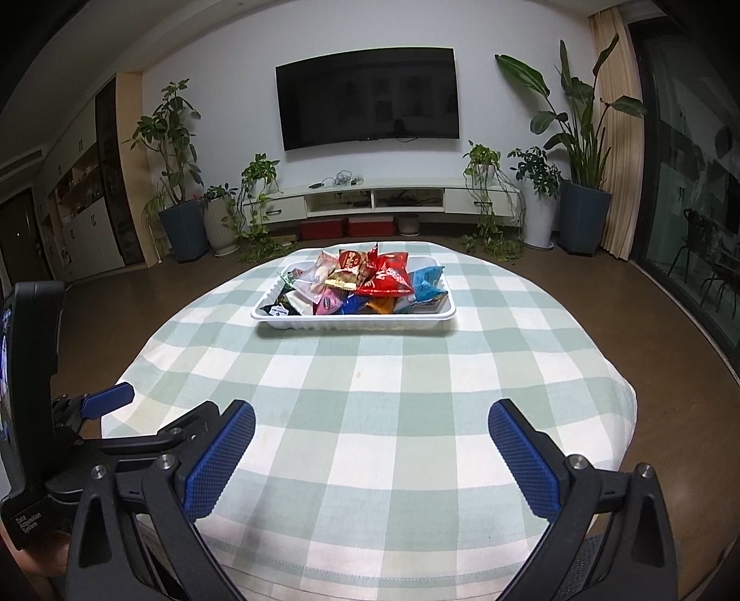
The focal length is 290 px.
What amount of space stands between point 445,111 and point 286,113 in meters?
1.200

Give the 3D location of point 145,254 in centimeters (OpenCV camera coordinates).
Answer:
(-235.3, -70.5, 221.4)

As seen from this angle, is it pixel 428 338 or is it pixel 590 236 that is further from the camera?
pixel 590 236

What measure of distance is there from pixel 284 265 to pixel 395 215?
1629 millimetres

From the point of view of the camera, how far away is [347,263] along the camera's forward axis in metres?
0.402

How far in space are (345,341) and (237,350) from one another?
14.9 cm

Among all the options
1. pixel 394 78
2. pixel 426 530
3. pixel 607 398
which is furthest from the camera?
pixel 394 78

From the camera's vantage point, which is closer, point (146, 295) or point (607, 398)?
point (607, 398)

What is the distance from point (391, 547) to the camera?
0.152 m

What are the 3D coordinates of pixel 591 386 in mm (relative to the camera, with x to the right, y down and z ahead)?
(247, 73, 240)

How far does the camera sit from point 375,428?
24.6 cm

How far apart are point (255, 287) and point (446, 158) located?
6.381 feet

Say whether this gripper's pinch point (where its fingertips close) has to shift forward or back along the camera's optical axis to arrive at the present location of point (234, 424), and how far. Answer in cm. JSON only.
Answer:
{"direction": "back", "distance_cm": 3.9}

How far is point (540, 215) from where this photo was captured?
1644 millimetres

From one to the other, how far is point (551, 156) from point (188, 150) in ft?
9.997

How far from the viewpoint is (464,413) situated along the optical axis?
0.820 feet

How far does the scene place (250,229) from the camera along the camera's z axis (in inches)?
77.99

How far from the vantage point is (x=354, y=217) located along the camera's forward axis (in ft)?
6.661

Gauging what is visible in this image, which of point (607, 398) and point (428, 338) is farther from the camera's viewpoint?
point (428, 338)

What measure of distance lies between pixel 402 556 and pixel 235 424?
15.4cm

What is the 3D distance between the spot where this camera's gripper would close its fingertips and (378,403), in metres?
0.149

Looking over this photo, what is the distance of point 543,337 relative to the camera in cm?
32.5

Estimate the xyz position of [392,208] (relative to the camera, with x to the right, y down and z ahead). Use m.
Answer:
(0.153, -0.788, 1.873)

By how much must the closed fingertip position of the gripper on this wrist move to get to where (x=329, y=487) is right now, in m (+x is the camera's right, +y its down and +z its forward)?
(-0.034, 0.097, 0.069)

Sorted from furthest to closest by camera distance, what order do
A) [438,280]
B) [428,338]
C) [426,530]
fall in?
[438,280] → [428,338] → [426,530]

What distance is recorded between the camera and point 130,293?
1816mm

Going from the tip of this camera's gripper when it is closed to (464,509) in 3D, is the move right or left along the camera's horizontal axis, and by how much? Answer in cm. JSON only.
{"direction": "right", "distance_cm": 6.9}
